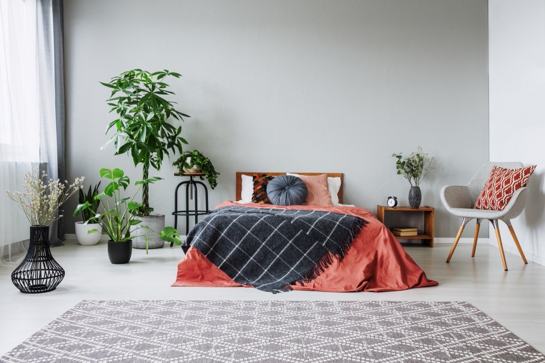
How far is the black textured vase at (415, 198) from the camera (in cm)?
466.4
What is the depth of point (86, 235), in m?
4.586
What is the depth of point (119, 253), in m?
3.646
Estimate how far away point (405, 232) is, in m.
4.648
